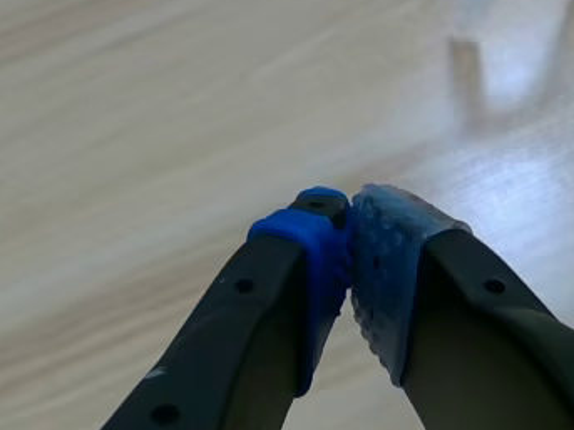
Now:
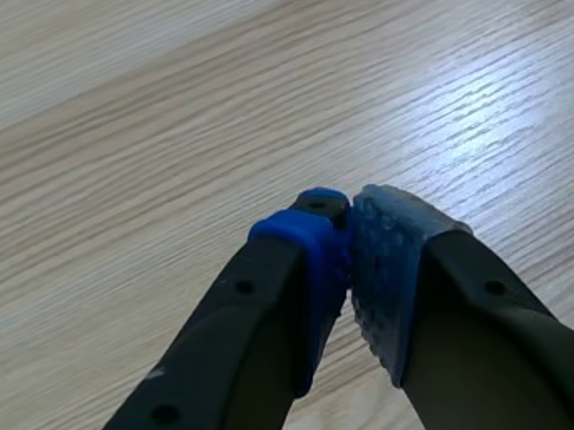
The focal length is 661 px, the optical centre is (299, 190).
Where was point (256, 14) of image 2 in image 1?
[430, 139]
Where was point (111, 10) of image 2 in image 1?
[274, 126]
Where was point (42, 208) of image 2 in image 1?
hidden
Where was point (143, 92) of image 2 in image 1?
hidden
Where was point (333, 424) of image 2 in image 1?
out of view
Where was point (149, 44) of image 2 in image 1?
[319, 166]
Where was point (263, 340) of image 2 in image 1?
on the gripper
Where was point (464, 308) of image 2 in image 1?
on the gripper
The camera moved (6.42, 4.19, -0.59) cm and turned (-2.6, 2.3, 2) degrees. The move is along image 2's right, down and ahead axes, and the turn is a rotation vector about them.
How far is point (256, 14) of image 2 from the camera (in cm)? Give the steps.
Match in image 1: (430, 139)
Lens distortion: small
Corrected for the turn = (430, 139) rotated by (2.6, -2.3, -2) degrees = (401, 105)
Parallax in x = 401 - 256 = 145 px
Pixels from centre = 401 - 299 = 102 px
Depth = (focal length * move right - pixels from centre * move ahead) / parallax = (661 * 6.42 - 102 * (-0.59)) / 145 = (4243.62 - (-60.18)) / 145 = 4303.8 / 145 = 29.7 cm
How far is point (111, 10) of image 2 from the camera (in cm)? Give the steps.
Match in image 1: (274, 126)
Lens distortion: small
Corrected for the turn = (274, 126) rotated by (2.6, -2.3, -2) degrees = (244, 97)
Parallax in x = 244 - 111 = 133 px
Pixels from centre = 244 - 299 = -55 px
Depth = (focal length * move right - pixels from centre * move ahead) / parallax = (661 * 6.42 - (-55) * (-0.59)) / 133 = (4243.62 - 32.45) / 133 = 4211.17 / 133 = 31.7 cm
